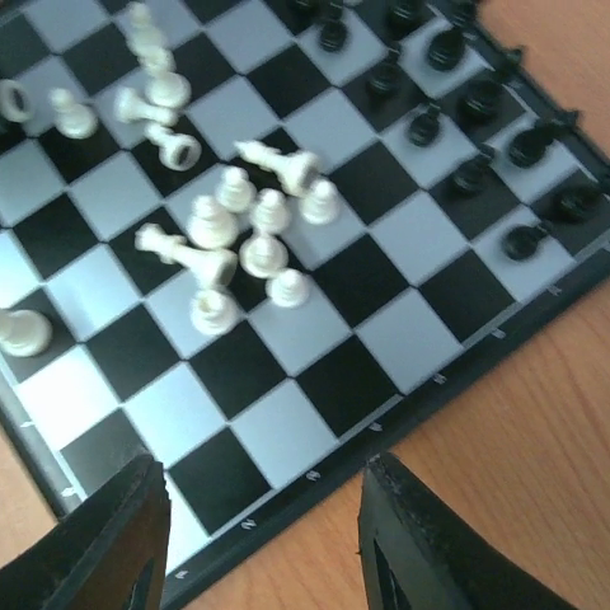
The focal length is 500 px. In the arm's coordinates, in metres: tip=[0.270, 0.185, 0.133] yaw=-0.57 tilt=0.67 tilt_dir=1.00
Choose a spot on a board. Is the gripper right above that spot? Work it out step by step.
Board: at (261, 416)
Where the gripper would land: (262, 447)
Offset right in the picture ≈ -0.001 m
Offset up in the picture ≈ 0.012 m
Picture right, in the arm's axes = (cos(yaw), sin(yaw)) = (cos(-0.57), sin(-0.57)) = (0.842, -0.540)
Picture up, in the arm's axes = (-sin(yaw), cos(yaw)) = (0.540, 0.842)
Move = offset right × picture right + offset up × picture up = -0.001 × (0.842, -0.540) + 0.012 × (0.540, 0.842) = (0.006, 0.011) m
New position = tip + move = (0.270, 0.185) + (0.006, 0.011) = (0.276, 0.196) m
Length of the move = √(0.006² + 0.011²) = 0.013 m
Lined up (within 0.02 m)? 0.013 < 0.02, so yes
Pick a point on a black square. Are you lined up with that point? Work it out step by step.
Black square: at (219, 479)
Where the gripper would land: (262, 447)
Offset right in the picture ≈ -0.017 m
Offset up in the picture ≈ -0.013 m
Picture right, in the arm's axes = (cos(yaw), sin(yaw)) = (cos(-0.57), sin(-0.57)) = (0.842, -0.540)
Picture up, in the arm's axes = (-sin(yaw), cos(yaw)) = (0.540, 0.842)
Move = offset right × picture right + offset up × picture up = -0.017 × (0.842, -0.540) + (-0.013) × (0.540, 0.842) = (-0.021, -0.002) m
New position = tip + move = (0.270, 0.185) + (-0.021, -0.002) = (0.249, 0.183) m
Length of the move = √((-0.021)² + (-0.002)²) = 0.021 m
Lined up (within 0.02 m)? 0.021 ≥ 0.02, so no
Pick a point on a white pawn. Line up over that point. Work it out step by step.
White pawn: at (212, 225)
Where the gripper would land: (262, 447)
Offset right in the picture ≈ -0.021 m
Offset up in the picture ≈ 0.089 m
Picture right, in the arm's axes = (cos(yaw), sin(yaw)) = (cos(-0.57), sin(-0.57)) = (0.842, -0.540)
Picture up, in the arm's axes = (-sin(yaw), cos(yaw)) = (0.540, 0.842)
Move = offset right × picture right + offset up × picture up = -0.021 × (0.842, -0.540) + 0.089 × (0.540, 0.842) = (0.030, 0.086) m
New position = tip + move = (0.270, 0.185) + (0.030, 0.086) = (0.300, 0.271) m
Length of the move = √(0.030² + 0.086²) = 0.091 m
Already lined up (within 0.02 m)? 0.091 ≥ 0.02, so no
